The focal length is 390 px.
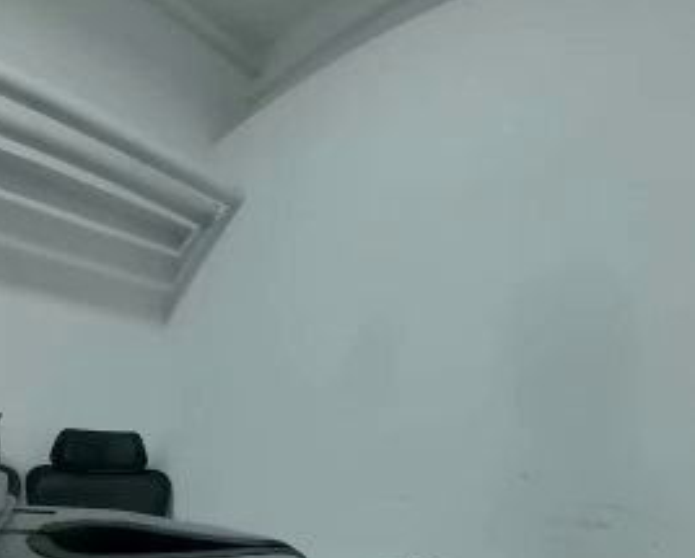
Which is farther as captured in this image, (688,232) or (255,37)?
(255,37)

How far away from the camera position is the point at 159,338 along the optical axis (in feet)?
5.632

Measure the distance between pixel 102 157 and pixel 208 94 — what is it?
100.8 cm

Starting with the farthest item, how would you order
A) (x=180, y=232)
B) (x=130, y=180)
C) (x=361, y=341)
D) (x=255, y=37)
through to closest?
(x=255, y=37) > (x=180, y=232) > (x=130, y=180) > (x=361, y=341)

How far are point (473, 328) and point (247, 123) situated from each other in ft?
5.238

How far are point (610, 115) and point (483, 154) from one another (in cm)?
29.6

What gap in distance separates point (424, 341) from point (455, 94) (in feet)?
2.263

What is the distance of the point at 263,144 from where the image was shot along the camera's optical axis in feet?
5.560

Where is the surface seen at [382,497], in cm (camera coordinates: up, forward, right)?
(-46.4, 75.0, 6.7)

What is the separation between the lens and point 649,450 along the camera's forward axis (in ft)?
1.529

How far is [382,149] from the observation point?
3.808ft

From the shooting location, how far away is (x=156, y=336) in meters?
1.714

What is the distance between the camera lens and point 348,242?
3.626 ft

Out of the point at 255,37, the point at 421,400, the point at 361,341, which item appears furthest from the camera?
the point at 255,37

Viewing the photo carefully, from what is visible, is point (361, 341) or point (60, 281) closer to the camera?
point (361, 341)

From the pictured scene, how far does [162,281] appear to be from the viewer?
1811 millimetres

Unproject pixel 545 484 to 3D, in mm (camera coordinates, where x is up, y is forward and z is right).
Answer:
(-341, 552, 339)

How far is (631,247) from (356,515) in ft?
2.612

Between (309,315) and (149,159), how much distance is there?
32.21 inches

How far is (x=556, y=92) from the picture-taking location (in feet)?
2.742

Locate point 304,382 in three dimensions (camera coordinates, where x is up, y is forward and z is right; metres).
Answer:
(-0.273, 1.028, -0.119)

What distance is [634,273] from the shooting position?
0.591 meters

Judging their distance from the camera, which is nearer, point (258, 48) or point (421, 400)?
point (421, 400)
